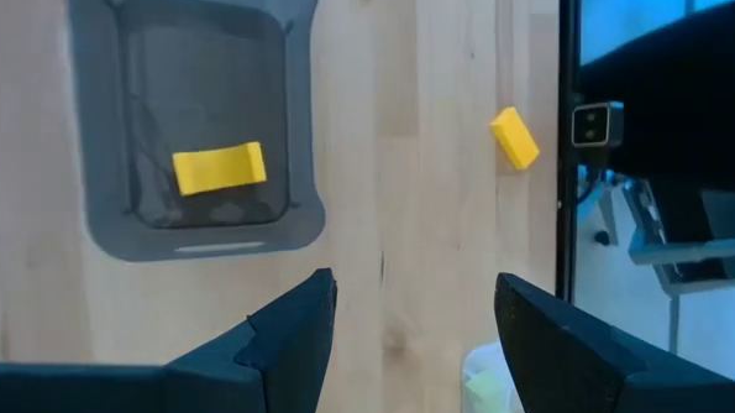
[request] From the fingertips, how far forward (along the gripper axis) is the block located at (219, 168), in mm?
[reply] 212
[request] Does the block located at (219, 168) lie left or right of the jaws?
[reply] left
